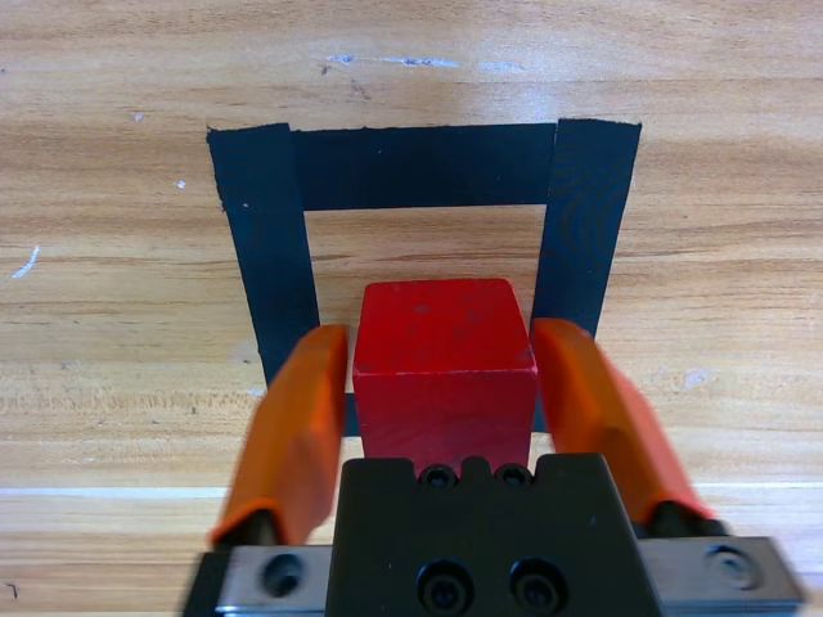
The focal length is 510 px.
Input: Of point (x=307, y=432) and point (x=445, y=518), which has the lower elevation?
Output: point (x=307, y=432)
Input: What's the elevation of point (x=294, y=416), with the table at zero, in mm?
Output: about 48 mm
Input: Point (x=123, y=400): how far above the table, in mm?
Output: about 0 mm
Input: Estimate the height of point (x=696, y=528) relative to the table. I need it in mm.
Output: about 75 mm
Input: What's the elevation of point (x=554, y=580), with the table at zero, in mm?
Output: about 90 mm
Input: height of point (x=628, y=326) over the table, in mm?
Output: about 0 mm
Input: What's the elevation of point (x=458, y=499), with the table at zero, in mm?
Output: about 79 mm
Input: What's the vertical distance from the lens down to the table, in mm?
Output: about 123 mm
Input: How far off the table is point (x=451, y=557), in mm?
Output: about 87 mm
